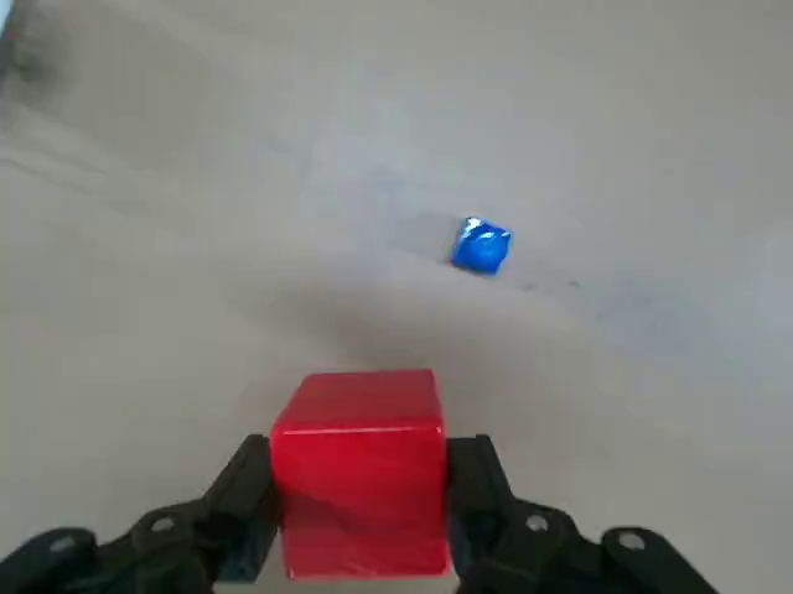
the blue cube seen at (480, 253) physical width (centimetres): 3.2
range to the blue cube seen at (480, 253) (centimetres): 30.5
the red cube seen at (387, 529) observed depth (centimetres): 12.4
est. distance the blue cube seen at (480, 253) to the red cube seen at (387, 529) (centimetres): 20.9
